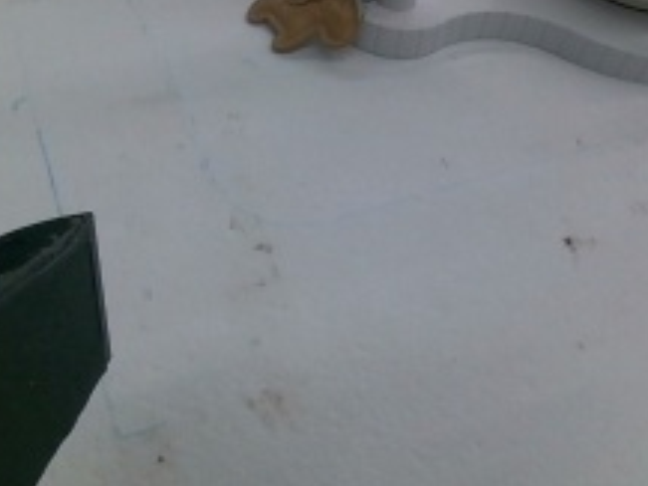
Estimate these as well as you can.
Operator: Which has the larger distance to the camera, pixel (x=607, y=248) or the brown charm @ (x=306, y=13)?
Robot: the brown charm @ (x=306, y=13)
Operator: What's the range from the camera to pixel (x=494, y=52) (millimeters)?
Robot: 308 mm
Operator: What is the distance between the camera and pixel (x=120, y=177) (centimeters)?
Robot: 23.8 cm
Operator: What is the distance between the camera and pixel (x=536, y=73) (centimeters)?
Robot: 30.3 cm
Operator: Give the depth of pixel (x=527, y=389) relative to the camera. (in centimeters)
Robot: 20.5 cm
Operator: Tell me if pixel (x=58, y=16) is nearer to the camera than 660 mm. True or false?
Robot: true
